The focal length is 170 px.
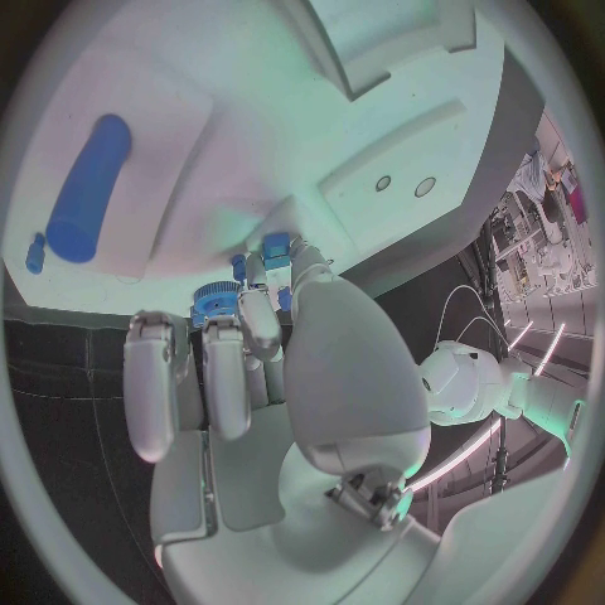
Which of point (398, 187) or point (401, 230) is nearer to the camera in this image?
point (398, 187)

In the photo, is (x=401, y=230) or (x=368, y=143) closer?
(x=368, y=143)

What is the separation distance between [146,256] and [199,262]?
52mm

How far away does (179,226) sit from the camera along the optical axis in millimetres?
91

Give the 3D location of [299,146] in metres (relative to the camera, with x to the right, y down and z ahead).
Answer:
(0.002, -0.067, 0.076)

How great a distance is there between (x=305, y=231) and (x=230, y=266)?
2.97 inches

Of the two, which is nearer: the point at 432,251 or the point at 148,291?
the point at 148,291

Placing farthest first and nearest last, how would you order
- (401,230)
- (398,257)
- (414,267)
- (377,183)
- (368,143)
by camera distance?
1. (414,267)
2. (398,257)
3. (401,230)
4. (377,183)
5. (368,143)

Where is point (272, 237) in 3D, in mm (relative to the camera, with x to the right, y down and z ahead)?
(-17, -39, 122)

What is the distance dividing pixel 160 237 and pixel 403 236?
265 mm

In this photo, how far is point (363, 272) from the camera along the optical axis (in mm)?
289

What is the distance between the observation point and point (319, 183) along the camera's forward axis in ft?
0.333

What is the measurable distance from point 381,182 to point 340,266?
131 millimetres

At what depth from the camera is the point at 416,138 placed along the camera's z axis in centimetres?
7.0

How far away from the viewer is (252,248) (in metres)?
0.129

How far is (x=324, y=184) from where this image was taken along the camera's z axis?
0.100 meters

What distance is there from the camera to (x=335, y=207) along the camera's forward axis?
0.114 metres

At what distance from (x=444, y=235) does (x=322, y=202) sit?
0.291 meters

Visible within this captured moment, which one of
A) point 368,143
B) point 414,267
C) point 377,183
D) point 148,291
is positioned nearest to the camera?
point 368,143

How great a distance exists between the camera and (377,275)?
0.335 metres

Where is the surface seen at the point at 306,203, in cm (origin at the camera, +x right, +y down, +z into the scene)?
(0.8, -5.7, 11.3)

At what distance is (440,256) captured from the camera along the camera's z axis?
0.367 metres

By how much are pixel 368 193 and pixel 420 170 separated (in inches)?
1.81
